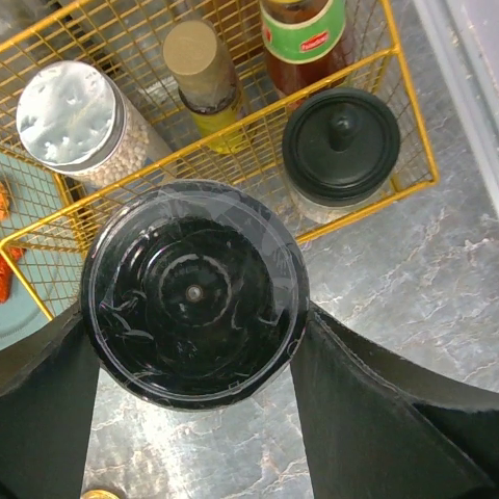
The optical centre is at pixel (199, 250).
(1) With the camera at the origin and axes x right, y down, z forward, what are the coordinates of the black-lidded jar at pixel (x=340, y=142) in millimetres?
Solution: (71, -54, 226)
